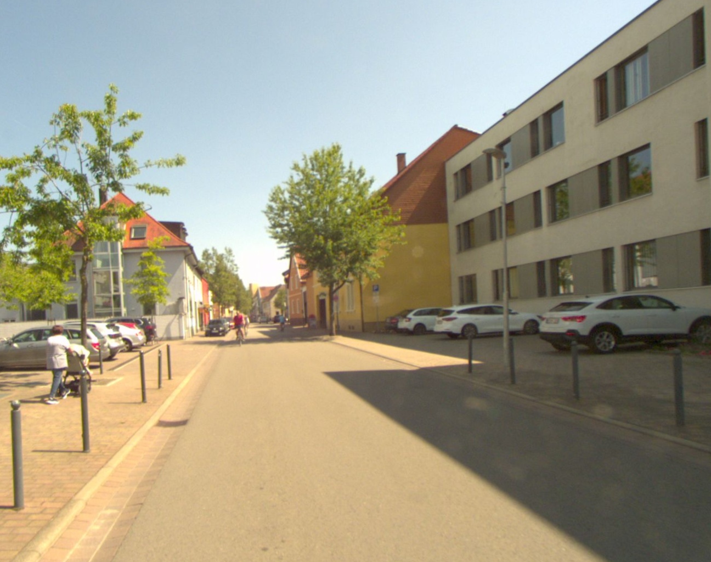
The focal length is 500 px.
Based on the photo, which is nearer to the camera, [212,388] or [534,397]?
[534,397]

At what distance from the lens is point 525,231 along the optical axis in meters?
27.0

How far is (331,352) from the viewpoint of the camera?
2047cm

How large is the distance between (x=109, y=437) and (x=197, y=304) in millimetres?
46419

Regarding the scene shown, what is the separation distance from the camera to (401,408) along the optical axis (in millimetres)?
8655

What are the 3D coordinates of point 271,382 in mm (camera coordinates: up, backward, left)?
(-2513, -12105, 2188)

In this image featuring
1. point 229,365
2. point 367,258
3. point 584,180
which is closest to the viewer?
point 229,365

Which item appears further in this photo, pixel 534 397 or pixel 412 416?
pixel 534 397

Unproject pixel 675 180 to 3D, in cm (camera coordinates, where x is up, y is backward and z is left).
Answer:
(304, -1897, -974)

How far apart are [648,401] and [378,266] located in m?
22.9

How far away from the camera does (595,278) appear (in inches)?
886

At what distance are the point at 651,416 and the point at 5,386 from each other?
13.9m

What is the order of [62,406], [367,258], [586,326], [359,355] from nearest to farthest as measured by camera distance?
1. [62,406]
2. [586,326]
3. [359,355]
4. [367,258]

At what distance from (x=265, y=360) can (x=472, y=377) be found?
8.19 m

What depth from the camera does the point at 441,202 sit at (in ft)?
116

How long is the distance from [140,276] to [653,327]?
26.0 m

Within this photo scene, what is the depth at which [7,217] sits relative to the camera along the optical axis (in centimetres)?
1106

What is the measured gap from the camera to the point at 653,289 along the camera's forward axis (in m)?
20.1

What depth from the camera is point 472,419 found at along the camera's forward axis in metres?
7.90

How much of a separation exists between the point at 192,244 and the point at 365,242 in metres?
16.8

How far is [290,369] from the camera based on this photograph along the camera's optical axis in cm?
1465

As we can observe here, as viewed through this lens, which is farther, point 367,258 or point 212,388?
point 367,258

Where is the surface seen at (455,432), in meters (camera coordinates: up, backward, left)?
(-2.06, -7.03, -1.24)
